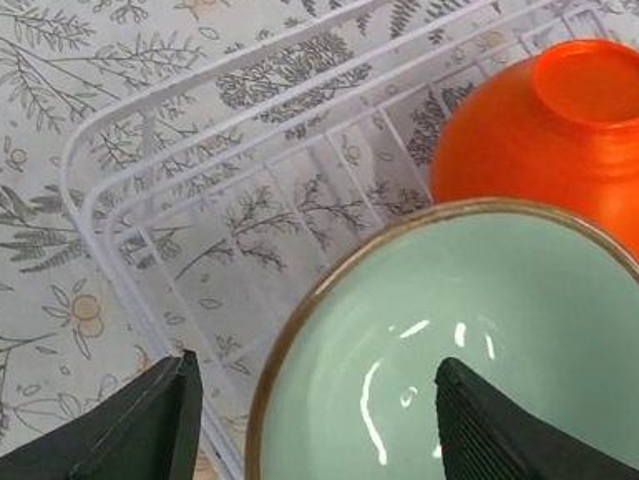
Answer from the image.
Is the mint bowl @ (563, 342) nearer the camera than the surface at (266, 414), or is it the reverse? surface at (266, 414)
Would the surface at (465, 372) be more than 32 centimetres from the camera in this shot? No
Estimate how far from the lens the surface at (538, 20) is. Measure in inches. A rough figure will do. 15
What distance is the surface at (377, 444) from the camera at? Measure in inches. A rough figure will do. 8
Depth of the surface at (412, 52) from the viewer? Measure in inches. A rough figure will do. 14
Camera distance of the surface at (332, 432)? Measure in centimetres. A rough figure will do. 18
